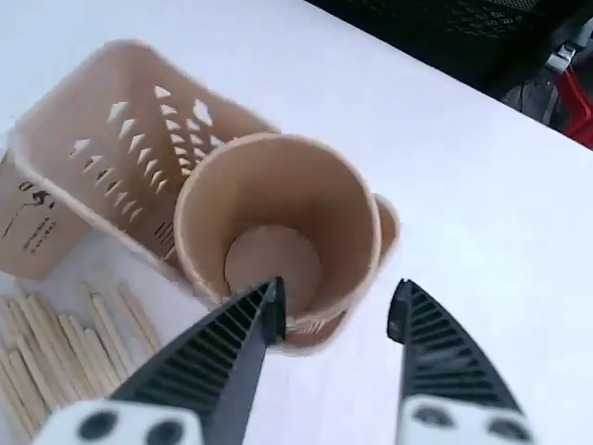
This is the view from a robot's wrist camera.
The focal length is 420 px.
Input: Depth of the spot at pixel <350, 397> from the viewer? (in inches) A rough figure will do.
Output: ~12 in
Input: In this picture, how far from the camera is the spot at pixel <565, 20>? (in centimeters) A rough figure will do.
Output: ~50 cm
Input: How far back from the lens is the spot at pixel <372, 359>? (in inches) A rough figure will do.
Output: ~12 in
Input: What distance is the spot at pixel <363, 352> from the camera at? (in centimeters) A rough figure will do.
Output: ~30 cm
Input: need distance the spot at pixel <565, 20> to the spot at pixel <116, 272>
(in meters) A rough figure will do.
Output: ~0.56 m
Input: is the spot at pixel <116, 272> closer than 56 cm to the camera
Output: Yes
